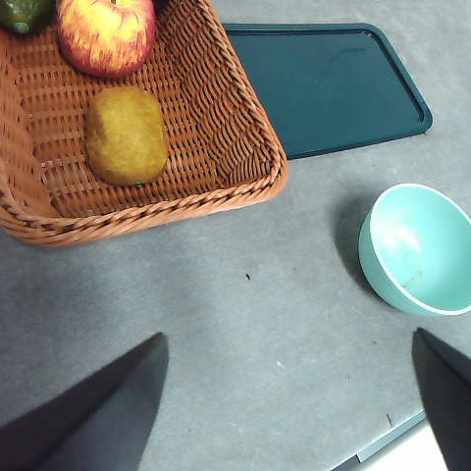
the yellowish fruit, width
Measure in millimetres. No need to be exact. 52mm
The apple and the tray: which of them is farther from the lens? the tray
